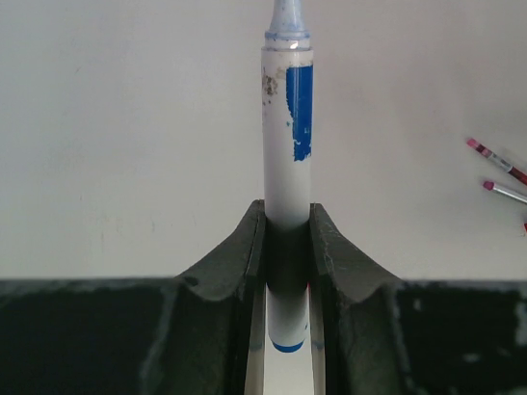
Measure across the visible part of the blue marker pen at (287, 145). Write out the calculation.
True size ≈ 1.4 cm
Endpoints: (263, 145), (310, 145)
Size in the image = 310 - 263 = 47 px
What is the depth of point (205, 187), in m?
0.395
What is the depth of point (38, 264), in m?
0.350
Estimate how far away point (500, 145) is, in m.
0.463
